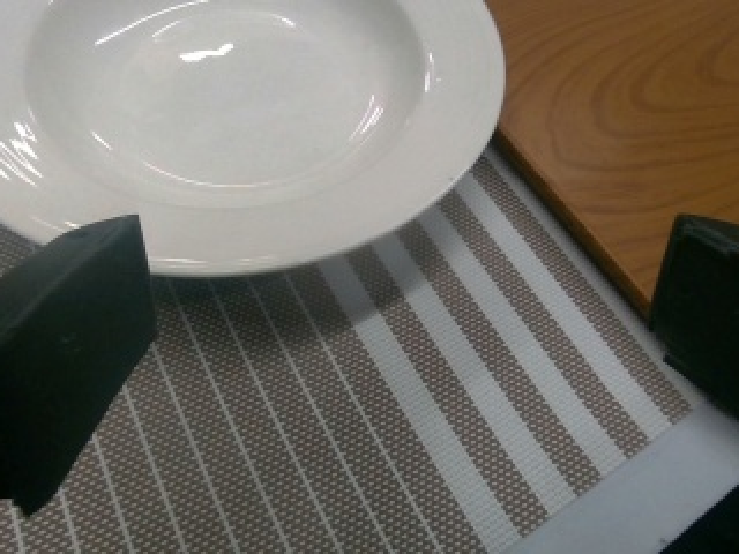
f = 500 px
Q: Estimate the distance from the camera to the white deep plate located at column 227, row 105. [cm]
A: 21.1 centimetres
Q: At what distance from the camera does point column 576, row 114 appear? [cm]
A: 23.2 centimetres
Q: Point column 366, row 315 vs the bare wooden tray located at column 687, row 105: is the first one nearer the camera?
A: yes
Q: Tell me by how much point column 730, row 144 is farther from the camera than point column 192, row 370. [cm]
A: 6.7 centimetres
Q: distance from camera to the brown-and-white striped placemat located at column 342, row 439? [cm]
A: 15.9 centimetres
Q: is point column 557, row 363 more distant from the lens than point column 275, row 467
A: yes
Q: Camera-to-point column 144, row 522 range? [cm]
A: 14.3 centimetres
